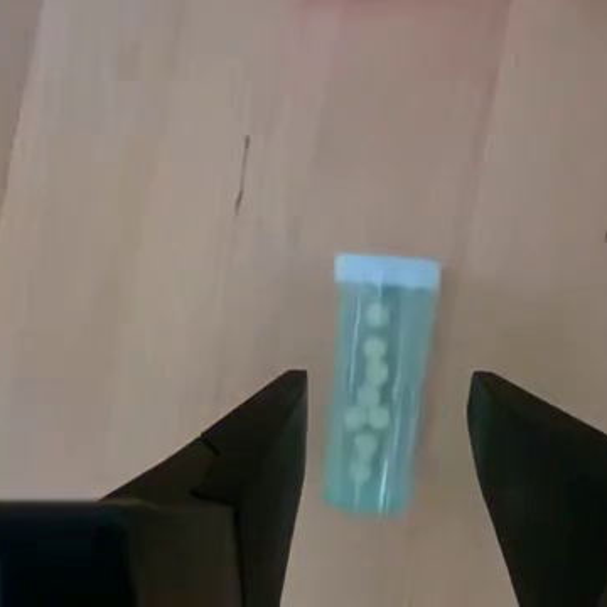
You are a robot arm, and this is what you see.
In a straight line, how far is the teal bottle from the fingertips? 4.1 cm
